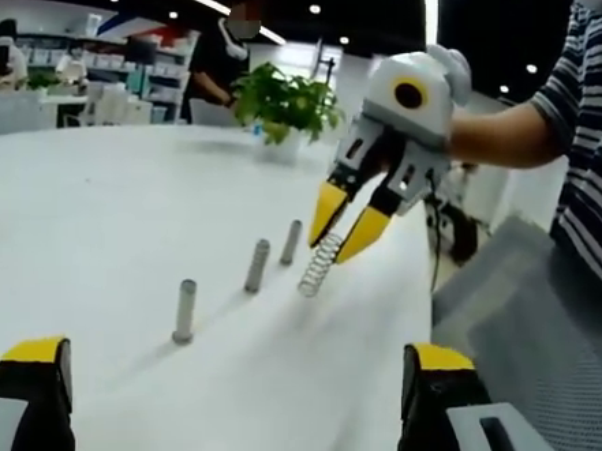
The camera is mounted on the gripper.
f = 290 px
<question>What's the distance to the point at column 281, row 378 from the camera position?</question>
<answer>20.3 centimetres</answer>
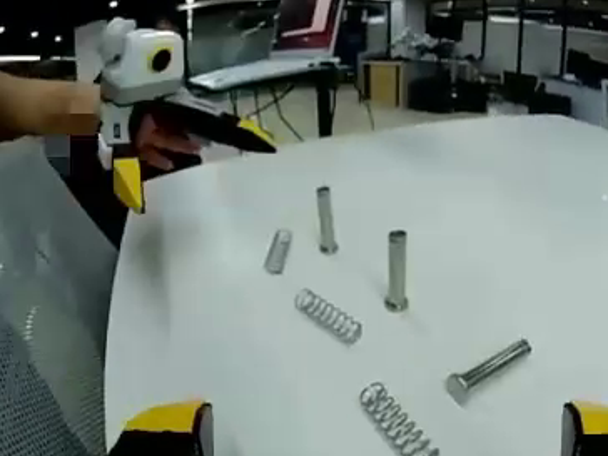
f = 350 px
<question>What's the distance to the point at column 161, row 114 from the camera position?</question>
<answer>30.7 centimetres</answer>
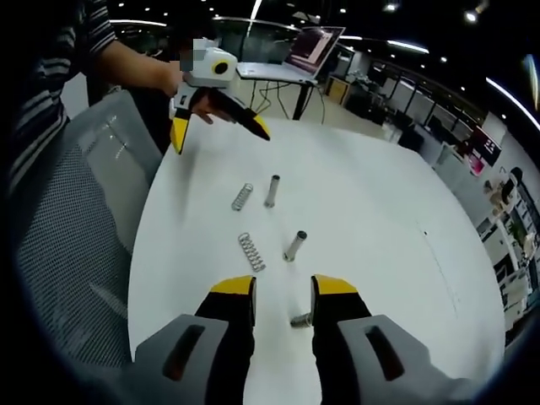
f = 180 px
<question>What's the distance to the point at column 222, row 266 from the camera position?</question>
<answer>20.2 centimetres</answer>
